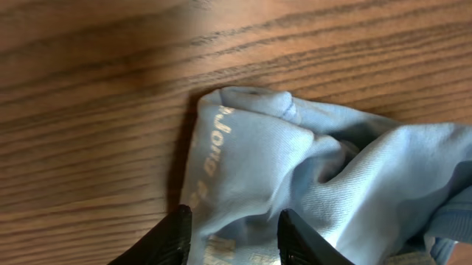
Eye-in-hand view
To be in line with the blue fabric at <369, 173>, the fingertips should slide 8 cm to the right.
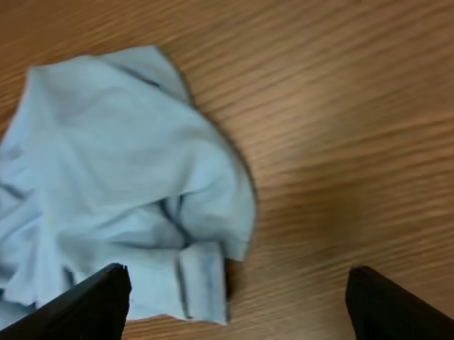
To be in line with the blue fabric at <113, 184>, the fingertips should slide 8 cm to the left.
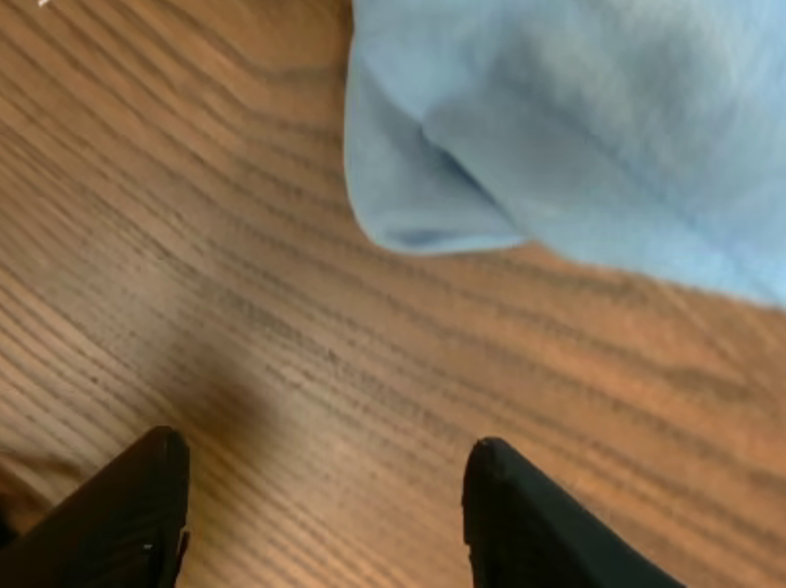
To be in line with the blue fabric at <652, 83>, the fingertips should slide 8 cm to the right.
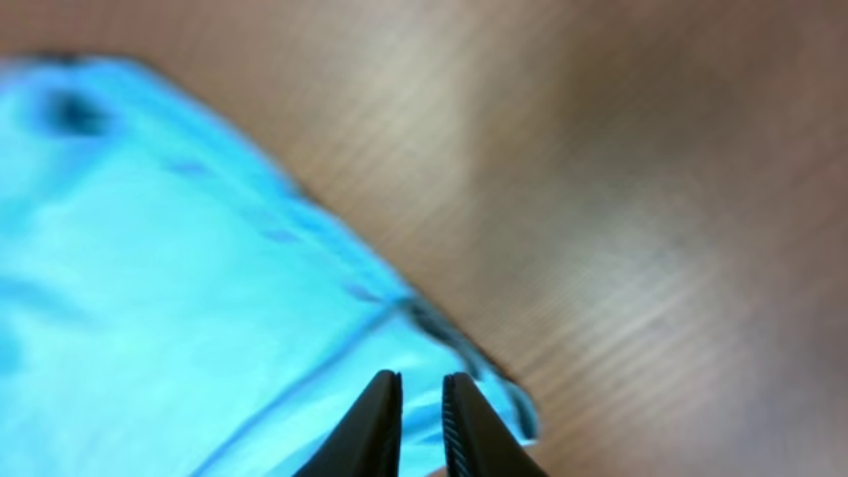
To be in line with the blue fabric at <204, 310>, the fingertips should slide 13 cm to the left.
